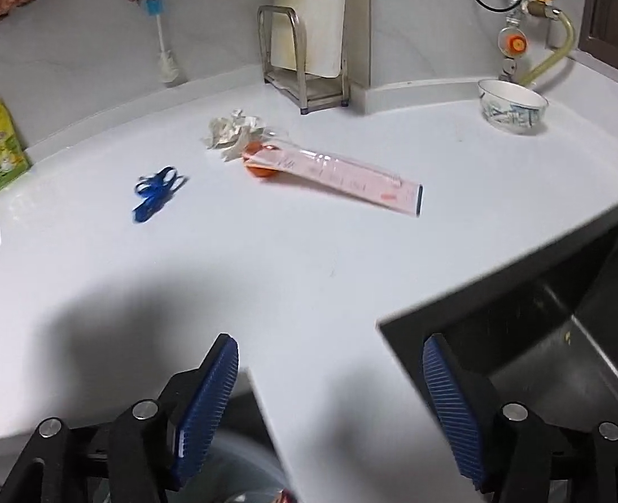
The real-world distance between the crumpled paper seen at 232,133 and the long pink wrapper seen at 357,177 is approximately 179 millimetres.
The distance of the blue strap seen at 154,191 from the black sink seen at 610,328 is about 639 millimetres.
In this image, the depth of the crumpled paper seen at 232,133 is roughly 414 millimetres.
